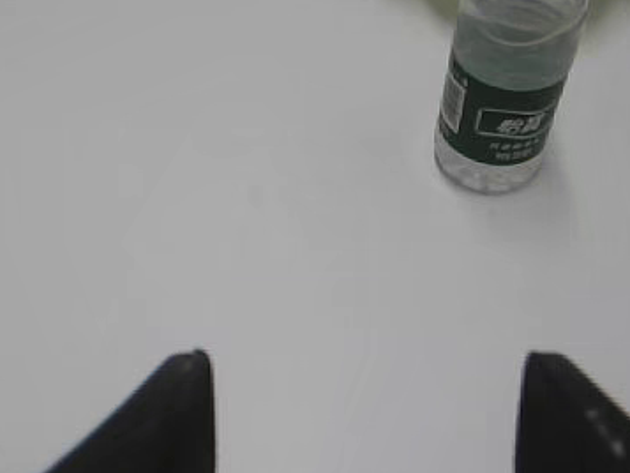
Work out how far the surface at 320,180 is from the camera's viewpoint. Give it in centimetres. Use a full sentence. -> In this image, the depth of the surface at 320,180 is roughly 45.7 centimeters.
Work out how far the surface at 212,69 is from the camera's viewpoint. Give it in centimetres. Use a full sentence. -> In this image, the depth of the surface at 212,69 is roughly 51.2 centimeters.
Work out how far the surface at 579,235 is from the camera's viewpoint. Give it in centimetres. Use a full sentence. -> In this image, the depth of the surface at 579,235 is roughly 43.5 centimeters.
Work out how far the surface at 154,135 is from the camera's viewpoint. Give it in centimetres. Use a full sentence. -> In this image, the depth of the surface at 154,135 is roughly 47.7 centimeters.
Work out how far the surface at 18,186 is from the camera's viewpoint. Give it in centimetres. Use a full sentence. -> In this image, the depth of the surface at 18,186 is roughly 45.3 centimeters.
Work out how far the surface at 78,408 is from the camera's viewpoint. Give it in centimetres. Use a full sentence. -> In this image, the depth of the surface at 78,408 is roughly 37.6 centimeters.
